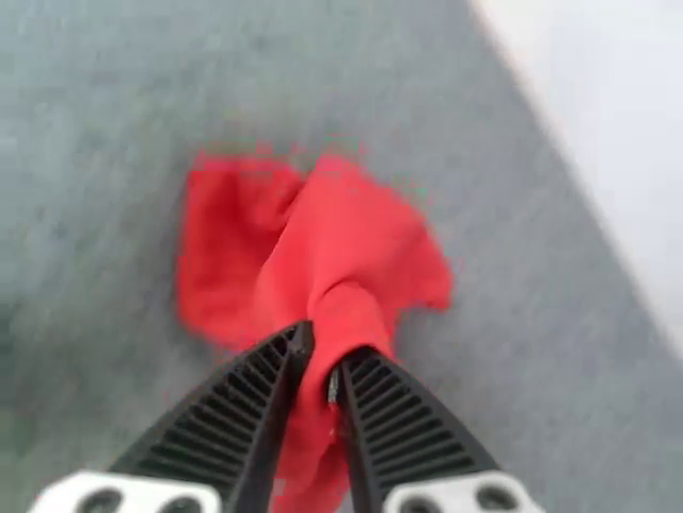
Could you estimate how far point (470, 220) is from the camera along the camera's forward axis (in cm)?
40.2

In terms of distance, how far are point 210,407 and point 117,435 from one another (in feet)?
0.772

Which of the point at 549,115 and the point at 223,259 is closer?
the point at 223,259

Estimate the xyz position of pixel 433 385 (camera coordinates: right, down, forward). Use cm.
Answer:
(6.2, 9.6, 36.2)

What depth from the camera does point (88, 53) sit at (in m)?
0.326

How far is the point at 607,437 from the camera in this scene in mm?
404

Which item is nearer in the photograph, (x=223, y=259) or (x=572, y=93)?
(x=223, y=259)

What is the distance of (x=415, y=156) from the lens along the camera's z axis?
0.397 m

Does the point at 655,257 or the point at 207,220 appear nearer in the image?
the point at 207,220

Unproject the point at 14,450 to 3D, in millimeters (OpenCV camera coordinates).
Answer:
(-191, 109, 271)

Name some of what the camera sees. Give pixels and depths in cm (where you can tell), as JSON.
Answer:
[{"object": "grey table", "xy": [97, 127], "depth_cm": 31.8}, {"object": "red shirt", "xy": [308, 241]}]

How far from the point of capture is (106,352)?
0.295 metres

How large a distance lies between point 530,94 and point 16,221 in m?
0.423

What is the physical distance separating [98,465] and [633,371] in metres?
0.423

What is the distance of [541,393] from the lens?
39.2 centimetres

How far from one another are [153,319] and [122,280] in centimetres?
3.1

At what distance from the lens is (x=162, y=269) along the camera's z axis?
0.315 m

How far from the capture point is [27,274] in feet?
0.945
